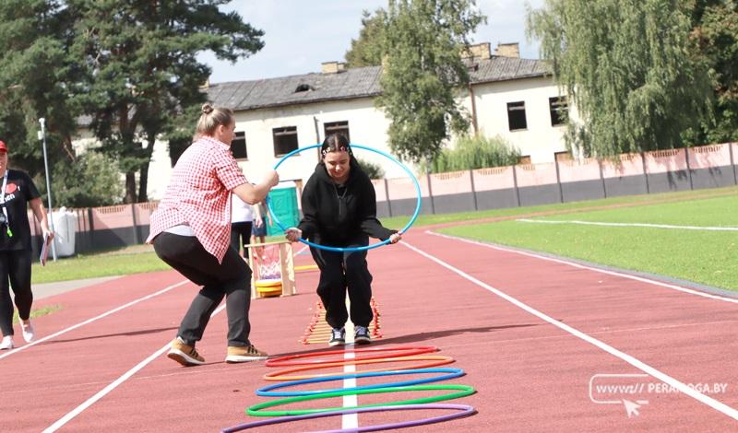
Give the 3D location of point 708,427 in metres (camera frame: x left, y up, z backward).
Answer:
(-1.59, -0.99, -5.71)

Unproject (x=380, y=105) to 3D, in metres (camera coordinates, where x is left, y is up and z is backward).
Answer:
(-0.69, 6.65, -73.06)

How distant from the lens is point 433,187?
65625 mm

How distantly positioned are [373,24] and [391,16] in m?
4.45

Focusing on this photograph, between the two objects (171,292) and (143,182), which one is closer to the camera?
(171,292)

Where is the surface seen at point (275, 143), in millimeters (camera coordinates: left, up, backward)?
(5913, 4632, -77188)

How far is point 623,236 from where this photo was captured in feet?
81.1

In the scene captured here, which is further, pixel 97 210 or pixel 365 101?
pixel 365 101

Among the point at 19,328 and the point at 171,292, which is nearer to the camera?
the point at 19,328

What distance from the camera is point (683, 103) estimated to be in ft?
207

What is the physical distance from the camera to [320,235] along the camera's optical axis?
1080cm

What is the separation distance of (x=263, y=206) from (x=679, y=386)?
748 inches

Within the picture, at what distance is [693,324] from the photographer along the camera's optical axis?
9.79 m

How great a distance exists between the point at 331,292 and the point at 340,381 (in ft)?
8.45

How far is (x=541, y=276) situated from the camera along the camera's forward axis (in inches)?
663

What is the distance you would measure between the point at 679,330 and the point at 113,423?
4.50m

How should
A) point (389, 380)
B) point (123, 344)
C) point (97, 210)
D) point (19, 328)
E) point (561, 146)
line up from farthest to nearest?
point (561, 146) > point (97, 210) > point (19, 328) > point (123, 344) > point (389, 380)

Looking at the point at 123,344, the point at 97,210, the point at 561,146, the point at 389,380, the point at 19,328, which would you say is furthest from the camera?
the point at 561,146

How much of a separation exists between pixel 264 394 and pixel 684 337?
327 cm

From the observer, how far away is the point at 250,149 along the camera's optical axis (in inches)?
3063

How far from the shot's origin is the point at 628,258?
1844cm

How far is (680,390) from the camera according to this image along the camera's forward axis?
6789 mm

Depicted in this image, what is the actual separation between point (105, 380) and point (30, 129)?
50440 millimetres
